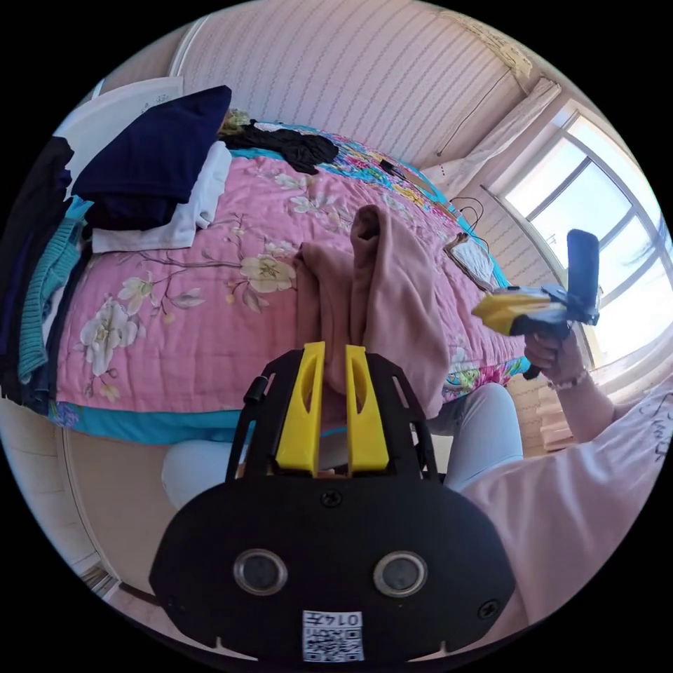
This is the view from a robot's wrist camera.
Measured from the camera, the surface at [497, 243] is 1.415 meters away.
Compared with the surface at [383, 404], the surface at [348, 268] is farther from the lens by 0.247 meters.
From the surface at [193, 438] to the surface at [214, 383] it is 0.113 meters.
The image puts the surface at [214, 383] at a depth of 0.246 meters.
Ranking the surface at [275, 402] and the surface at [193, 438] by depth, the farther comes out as the surface at [193, 438].
